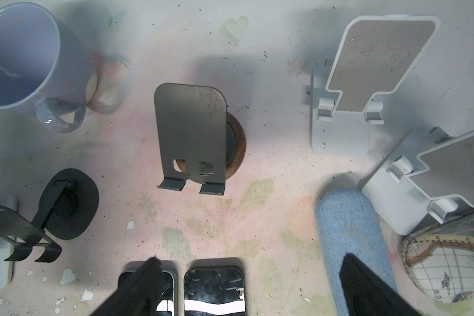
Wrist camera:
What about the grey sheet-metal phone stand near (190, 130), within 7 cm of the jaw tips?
no
